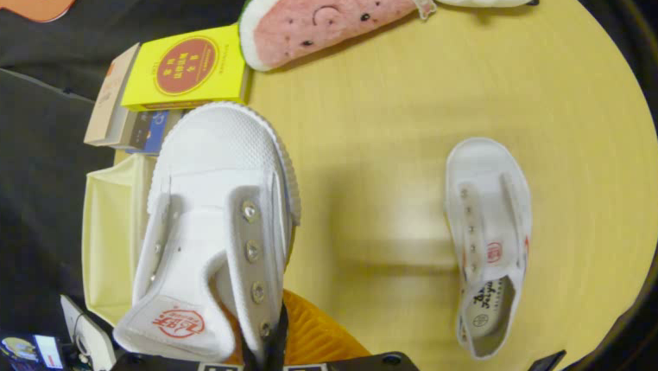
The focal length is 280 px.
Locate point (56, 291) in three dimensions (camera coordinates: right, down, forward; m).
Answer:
(-1.073, 0.553, 0.636)

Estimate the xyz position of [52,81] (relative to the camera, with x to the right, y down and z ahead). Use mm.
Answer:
(-989, -434, 555)

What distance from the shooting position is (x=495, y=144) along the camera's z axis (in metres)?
0.250

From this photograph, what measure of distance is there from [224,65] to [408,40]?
300mm

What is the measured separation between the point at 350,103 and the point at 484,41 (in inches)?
9.14

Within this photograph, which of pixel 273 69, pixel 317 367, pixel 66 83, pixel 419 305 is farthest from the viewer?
pixel 66 83

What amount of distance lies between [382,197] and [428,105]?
0.142m

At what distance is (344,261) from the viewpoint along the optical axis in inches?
12.72

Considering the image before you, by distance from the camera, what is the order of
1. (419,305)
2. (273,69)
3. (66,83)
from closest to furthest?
(419,305) → (273,69) → (66,83)

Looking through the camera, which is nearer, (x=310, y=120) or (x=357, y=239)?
(x=357, y=239)

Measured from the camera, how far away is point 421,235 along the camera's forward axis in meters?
0.295

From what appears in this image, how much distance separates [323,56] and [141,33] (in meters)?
0.560

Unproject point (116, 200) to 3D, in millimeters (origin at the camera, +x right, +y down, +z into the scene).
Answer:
(-369, 37, 385)

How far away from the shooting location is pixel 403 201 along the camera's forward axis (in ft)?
1.020

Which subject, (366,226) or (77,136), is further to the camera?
(77,136)

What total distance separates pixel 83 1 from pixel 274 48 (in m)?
0.603

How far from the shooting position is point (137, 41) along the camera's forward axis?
1.764 feet

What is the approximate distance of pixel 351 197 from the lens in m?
0.335

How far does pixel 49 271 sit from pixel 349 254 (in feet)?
3.904

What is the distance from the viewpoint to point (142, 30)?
505 mm

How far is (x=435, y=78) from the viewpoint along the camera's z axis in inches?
12.50

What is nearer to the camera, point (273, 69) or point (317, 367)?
point (317, 367)

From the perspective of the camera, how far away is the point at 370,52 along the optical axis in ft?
1.180
